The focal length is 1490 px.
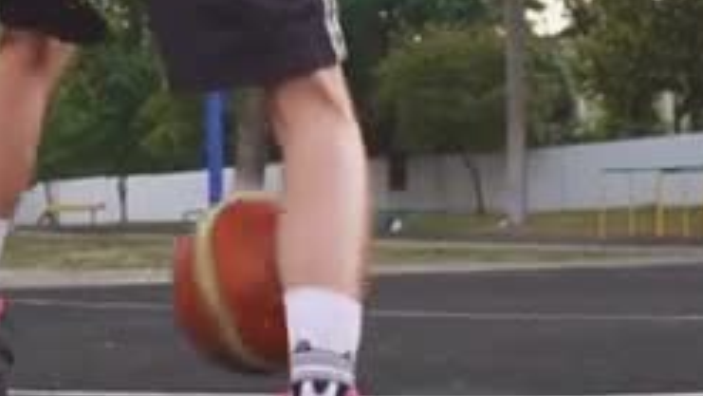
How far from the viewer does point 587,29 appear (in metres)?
38.9

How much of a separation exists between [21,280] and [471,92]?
2670 centimetres

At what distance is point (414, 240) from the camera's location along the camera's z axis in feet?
86.0

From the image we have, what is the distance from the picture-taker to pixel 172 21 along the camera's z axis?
2.28m

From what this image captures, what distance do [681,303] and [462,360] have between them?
144 inches

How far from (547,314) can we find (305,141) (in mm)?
5002

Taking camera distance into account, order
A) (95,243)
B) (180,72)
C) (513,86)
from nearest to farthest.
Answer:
(180,72)
(95,243)
(513,86)

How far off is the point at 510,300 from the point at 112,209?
5364 cm

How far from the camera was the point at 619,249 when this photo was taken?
67.3ft

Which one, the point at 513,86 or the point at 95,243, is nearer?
the point at 95,243

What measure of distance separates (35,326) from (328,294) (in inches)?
182

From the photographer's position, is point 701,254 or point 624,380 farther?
point 701,254

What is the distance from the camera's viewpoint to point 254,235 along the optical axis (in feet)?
8.30

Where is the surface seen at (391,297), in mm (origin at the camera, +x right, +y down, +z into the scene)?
(248, 633, 9595)

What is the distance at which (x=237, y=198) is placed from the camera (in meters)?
2.58

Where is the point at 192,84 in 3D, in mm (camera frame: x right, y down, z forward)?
(-245, -175, 2289)

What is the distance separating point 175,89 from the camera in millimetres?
2358

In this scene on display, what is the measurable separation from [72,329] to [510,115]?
74.8 ft

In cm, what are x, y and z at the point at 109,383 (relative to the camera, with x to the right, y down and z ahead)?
(-68, 52, 414)

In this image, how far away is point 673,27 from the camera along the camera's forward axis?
31698mm

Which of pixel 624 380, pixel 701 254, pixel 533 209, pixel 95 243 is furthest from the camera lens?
pixel 533 209

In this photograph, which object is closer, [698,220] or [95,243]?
[95,243]

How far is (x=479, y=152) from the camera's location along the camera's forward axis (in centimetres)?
4205
